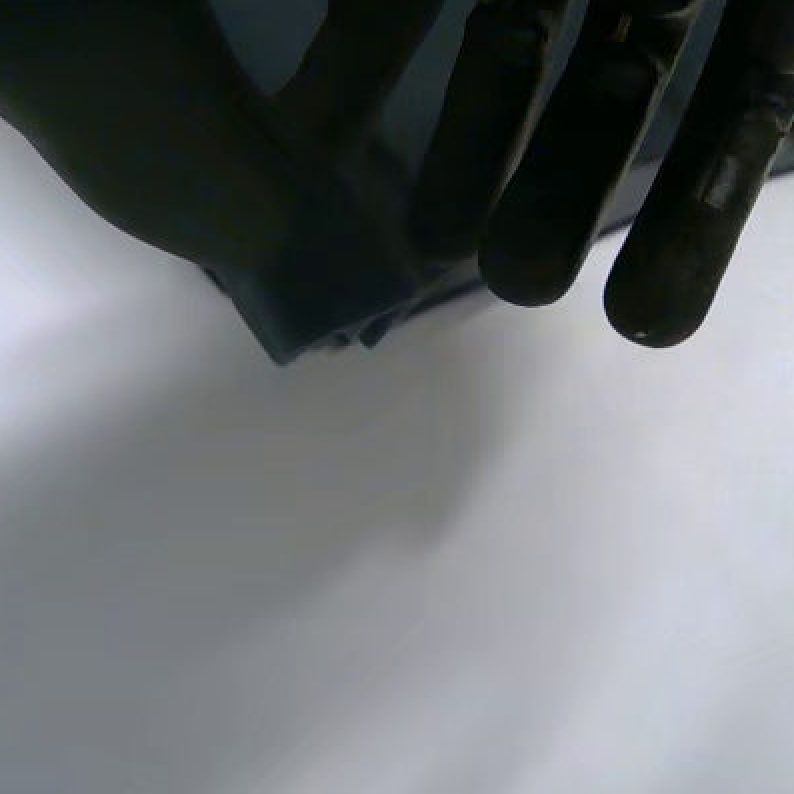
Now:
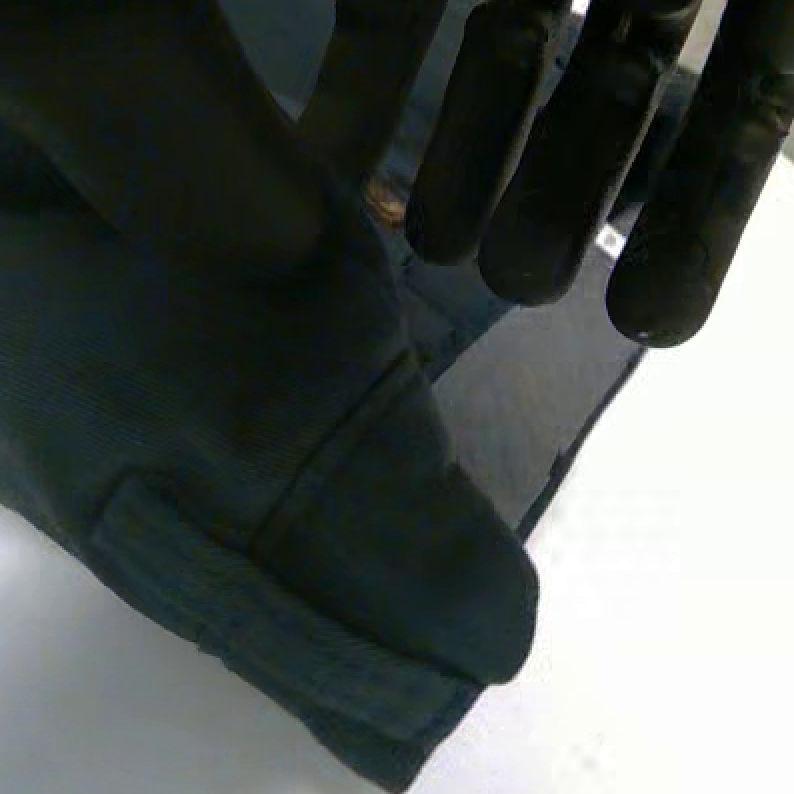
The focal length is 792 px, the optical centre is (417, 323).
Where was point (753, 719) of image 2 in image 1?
[676, 391]
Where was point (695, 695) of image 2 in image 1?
[634, 371]
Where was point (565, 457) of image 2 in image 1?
hidden
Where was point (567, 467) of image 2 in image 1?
hidden
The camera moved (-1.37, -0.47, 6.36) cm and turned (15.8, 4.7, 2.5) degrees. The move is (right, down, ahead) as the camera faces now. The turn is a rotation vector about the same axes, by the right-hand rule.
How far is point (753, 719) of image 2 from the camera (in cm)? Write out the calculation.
Match in image 1: (676, 391)
Lens distortion: small
Without the rotation = (676, 391) rotated by (-15.8, -4.7, -2.5) degrees = (627, 607)
Shift in x = 627 - 753 = -126 px
Pixels from centre = 627 - 417 = 210 px
Depth = (focal length * move right - pixels from centre * move ahead) / shift = (792 * (-1.37) - 210 * 6.36) / (-126) = (-1085.04 - 1335.6) / (-126) = -2420.64 / (-126) = 19.2 cm
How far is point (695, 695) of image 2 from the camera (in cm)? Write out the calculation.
Match in image 1: (634, 371)
Lens distortion: small
Without the rotation = (634, 371) rotated by (-15.8, -4.7, -2.5) degrees = (582, 588)
Shift in x = 582 - 695 = -113 px
Pixels from centre = 582 - 417 = 165 px
Depth = (focal length * move right - pixels from centre * move ahead) / shift = (792 * (-1.37) - 165 * 6.36) / (-113) = (-1085.04 - 1049.4) / (-113) = -2134.44 / (-113) = 18.9 cm
